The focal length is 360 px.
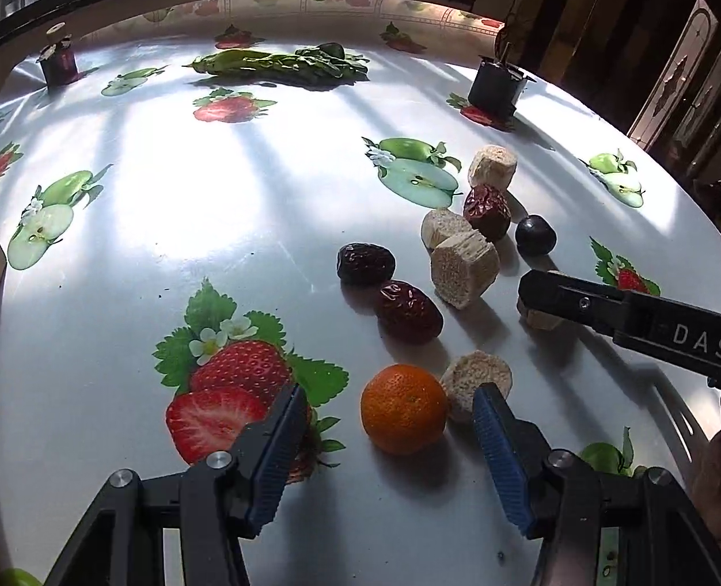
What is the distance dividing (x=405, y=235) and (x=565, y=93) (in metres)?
0.443

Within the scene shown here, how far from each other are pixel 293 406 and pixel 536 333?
13.2cm

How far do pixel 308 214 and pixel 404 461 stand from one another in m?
0.137

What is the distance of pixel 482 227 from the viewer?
0.192 m

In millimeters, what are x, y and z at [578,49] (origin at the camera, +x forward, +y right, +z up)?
(858, 753, 883)

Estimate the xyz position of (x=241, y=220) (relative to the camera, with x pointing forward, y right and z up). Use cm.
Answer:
(18.4, -6.6, 3.9)

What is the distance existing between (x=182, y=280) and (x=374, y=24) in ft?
1.793

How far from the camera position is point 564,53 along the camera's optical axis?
36.02 inches

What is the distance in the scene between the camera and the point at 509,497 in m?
0.069

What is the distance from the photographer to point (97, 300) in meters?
0.140

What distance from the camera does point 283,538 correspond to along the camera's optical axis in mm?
99

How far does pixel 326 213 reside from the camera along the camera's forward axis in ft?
0.646

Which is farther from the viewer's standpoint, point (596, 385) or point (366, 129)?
point (366, 129)

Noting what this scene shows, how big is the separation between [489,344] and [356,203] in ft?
0.365

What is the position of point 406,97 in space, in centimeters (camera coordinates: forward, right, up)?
(33.2, 4.5, 20.7)

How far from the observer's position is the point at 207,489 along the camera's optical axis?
0.215 feet

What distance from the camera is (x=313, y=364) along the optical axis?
142mm

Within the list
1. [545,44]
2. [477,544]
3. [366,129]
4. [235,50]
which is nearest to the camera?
[477,544]

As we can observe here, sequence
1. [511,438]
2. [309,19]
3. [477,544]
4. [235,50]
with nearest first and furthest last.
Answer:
[511,438] → [477,544] → [235,50] → [309,19]

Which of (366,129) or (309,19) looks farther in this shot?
(309,19)

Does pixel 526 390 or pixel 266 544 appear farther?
pixel 526 390

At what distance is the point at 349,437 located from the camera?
0.413 ft

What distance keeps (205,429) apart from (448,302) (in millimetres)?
126
